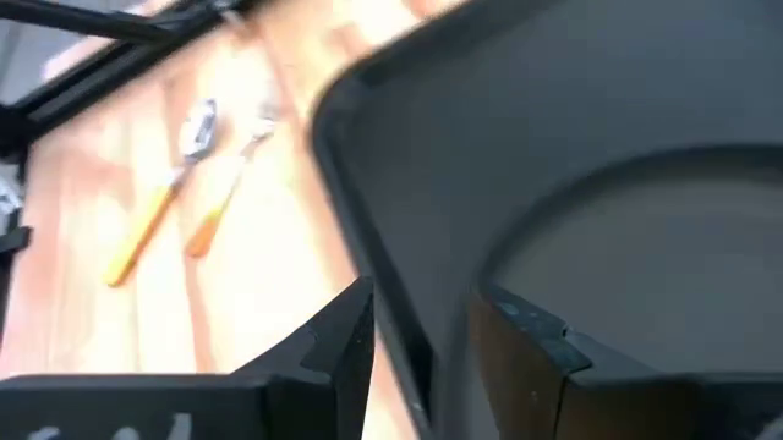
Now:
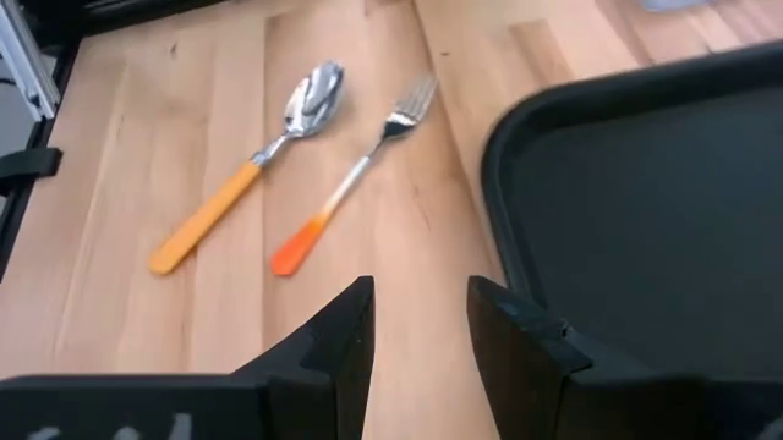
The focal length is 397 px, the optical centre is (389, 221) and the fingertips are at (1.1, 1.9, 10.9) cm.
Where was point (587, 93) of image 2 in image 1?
[383, 60]
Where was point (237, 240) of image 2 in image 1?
[163, 245]
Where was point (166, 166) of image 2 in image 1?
[107, 211]
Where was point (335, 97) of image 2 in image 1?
[212, 122]
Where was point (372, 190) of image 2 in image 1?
[250, 181]
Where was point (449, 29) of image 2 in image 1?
[291, 46]
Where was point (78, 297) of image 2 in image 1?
[59, 321]
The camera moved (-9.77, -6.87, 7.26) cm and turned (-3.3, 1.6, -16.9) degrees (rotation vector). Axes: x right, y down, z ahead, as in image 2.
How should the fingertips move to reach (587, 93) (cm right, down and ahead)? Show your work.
Same point in image 1: (383, 60)
Lens distortion: small
With the camera's turn undone = (383, 60) rotated by (3.3, -1.6, 16.9) degrees = (423, 37)
Parallax in x = 423 - 587 = -164 px
Pixels from centre = 423 - 389 = 34 px
Depth = (focal length * move right - pixels from centre * move ahead) / parallax = (397 * (-9.77) - 34 * 7.26) / (-164) = (-3878.69 - 246.84) / (-164) = -4125.53 / (-164) = 25.2 cm
Right of the camera ~ 12.7 cm
Down from the camera ~ -8.2 cm
From the fingertips = (right, down, depth) - fingertips = (12.7, -8.2, 25.2) - (1.1, 1.9, 10.9) = (11.6, -10.1, 14.3) cm
Between the fingers? no
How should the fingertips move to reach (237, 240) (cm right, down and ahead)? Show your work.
Same point in image 1: (163, 245)
Lens distortion: small
With the camera's turn undone = (163, 245) rotated by (3.3, -1.6, 16.9) degrees = (154, 153)
Parallax in y = 153 - 240 = -87 px
Pixels from centre = 153 - 221 = -68 px
Depth = (focal length * move down - pixels from centre * move ahead) / parallax = (397 * (-6.87) - (-68) * 7.26) / (-87) = (-2727.39 - (-493.68)) / (-87) = -2233.71 / (-87) = 25.7 cm
Right of the camera = (x - centre x) * depth / focal length = (237 - 389) * 25.7 / 397 = -9.8 cm
Down from the camera = (y - centre y) * depth / focal length = (240 - 221) * 25.7 / 397 = 1.2 cm
From the fingertips = (right, down, depth) - fingertips = (-9.8, 1.2, 25.7) - (1.1, 1.9, 10.9) = (-10.9, -0.7, 14.8) cm
Between the fingers? no
